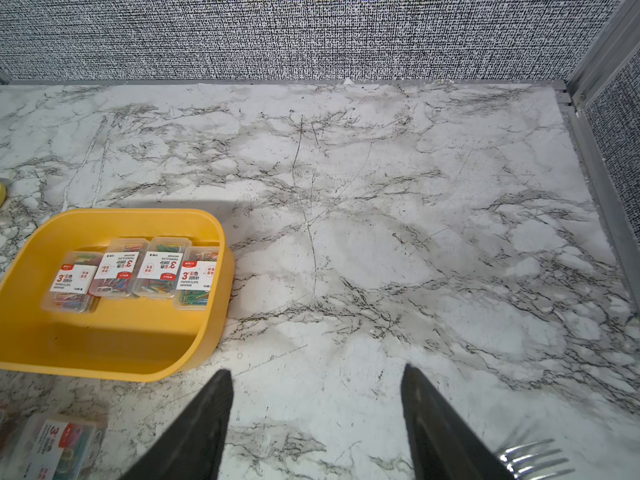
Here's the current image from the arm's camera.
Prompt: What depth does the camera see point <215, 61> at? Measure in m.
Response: 0.514 metres.

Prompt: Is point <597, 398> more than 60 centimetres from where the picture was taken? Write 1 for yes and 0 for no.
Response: 0

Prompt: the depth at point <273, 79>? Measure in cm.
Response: 50.0 centimetres.

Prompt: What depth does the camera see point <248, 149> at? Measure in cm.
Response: 43.3 centimetres.

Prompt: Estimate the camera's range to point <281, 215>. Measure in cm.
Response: 37.3 centimetres.

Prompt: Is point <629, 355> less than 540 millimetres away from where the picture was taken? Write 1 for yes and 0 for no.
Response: 1

